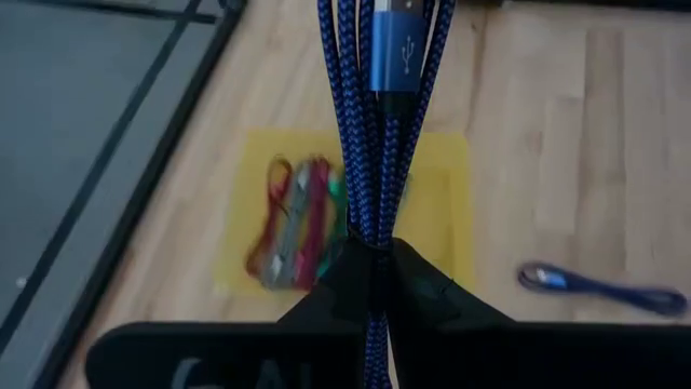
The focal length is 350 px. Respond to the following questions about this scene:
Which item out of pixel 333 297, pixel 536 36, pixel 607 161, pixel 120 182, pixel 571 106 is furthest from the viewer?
pixel 120 182

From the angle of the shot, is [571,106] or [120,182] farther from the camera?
[120,182]

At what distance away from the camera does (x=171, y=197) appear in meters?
0.474

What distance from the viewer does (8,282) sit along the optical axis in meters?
1.478

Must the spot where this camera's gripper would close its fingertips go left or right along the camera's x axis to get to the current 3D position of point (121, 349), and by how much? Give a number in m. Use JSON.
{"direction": "left", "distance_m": 0.032}

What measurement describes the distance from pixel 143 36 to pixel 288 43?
6.290 ft

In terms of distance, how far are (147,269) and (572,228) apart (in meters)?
0.512

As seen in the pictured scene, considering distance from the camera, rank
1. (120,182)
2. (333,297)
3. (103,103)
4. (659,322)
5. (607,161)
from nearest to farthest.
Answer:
(333,297) → (659,322) → (607,161) → (120,182) → (103,103)

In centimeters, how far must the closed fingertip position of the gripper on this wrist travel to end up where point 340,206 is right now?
32.3

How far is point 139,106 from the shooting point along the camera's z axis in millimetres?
1774

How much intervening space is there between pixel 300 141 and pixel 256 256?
168 millimetres

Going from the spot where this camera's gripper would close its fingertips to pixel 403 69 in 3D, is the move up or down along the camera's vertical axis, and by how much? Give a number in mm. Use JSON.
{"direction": "up", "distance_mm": 53}

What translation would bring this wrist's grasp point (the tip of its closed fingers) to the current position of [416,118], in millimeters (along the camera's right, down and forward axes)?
(9, -41, -12)

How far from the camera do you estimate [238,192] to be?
464 millimetres

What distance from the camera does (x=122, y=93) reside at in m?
1.829

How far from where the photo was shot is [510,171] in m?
0.429

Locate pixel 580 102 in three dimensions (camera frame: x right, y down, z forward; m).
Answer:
(0.305, -0.126, 0.455)

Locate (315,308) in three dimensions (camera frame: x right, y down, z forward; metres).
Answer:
(-0.006, 0.020, 0.064)

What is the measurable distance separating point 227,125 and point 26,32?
2.557 metres

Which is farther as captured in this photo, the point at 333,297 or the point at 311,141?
the point at 311,141

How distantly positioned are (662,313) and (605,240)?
0.084m

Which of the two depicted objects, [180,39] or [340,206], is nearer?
[340,206]

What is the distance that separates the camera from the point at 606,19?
1.647ft

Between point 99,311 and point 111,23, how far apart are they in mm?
2302

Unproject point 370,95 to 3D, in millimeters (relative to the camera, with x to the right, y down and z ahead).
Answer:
(6, -28, 96)

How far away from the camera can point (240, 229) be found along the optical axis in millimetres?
442

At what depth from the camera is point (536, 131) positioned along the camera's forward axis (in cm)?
44.6
